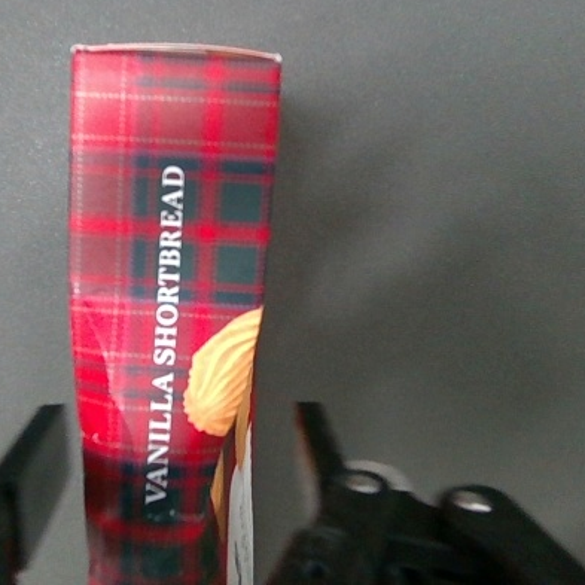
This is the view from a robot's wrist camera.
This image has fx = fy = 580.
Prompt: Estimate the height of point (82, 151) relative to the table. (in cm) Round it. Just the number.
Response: 11

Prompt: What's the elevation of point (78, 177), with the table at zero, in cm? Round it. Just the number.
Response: 10

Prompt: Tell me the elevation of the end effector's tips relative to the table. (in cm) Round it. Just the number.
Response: 6

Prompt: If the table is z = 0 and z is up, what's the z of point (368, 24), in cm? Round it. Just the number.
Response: 0

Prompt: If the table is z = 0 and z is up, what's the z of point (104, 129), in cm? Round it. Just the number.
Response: 11

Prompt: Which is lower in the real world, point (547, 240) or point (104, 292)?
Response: point (547, 240)

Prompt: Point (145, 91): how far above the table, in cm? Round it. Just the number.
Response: 11

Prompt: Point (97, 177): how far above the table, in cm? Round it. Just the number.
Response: 10

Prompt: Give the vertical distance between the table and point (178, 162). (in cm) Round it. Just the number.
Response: 10

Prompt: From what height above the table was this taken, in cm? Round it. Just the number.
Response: 21

